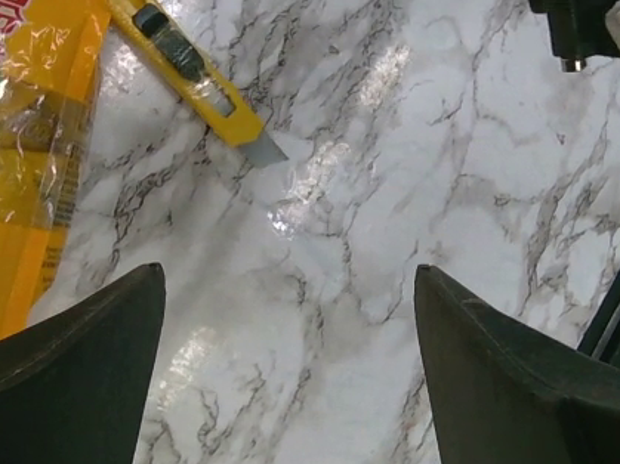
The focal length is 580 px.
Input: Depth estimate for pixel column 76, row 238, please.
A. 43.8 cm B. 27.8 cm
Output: B
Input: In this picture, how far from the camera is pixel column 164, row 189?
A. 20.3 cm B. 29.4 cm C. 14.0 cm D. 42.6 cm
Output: B
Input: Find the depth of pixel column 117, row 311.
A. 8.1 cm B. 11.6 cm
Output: B
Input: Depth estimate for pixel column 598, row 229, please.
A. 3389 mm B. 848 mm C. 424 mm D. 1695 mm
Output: C
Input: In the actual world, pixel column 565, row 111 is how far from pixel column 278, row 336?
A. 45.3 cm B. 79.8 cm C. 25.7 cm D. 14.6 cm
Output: C
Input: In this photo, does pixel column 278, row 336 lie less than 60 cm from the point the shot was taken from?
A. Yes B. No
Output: A
